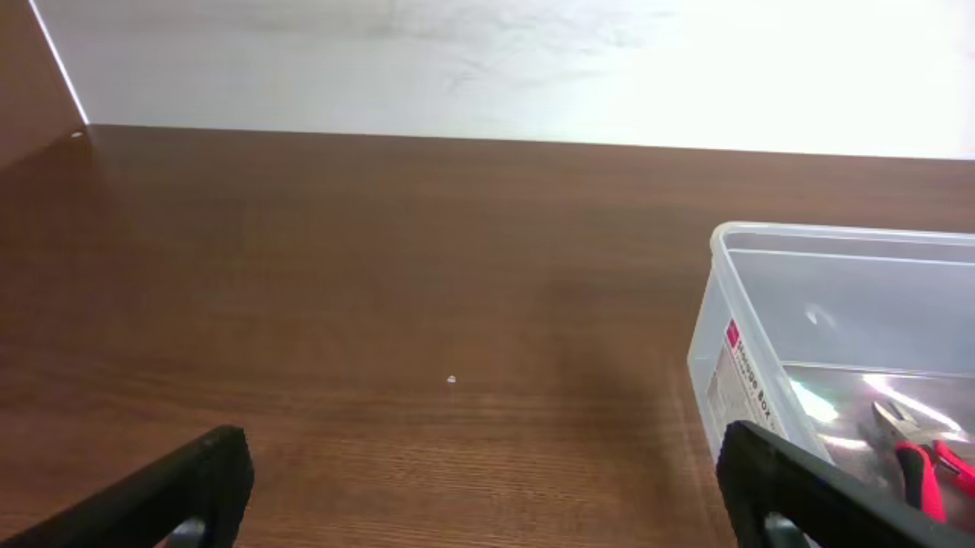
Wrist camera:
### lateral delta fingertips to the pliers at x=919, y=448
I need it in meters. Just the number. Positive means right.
+0.235

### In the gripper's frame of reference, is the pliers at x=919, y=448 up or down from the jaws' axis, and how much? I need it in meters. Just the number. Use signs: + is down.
+0.130

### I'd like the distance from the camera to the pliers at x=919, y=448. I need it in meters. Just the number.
0.267

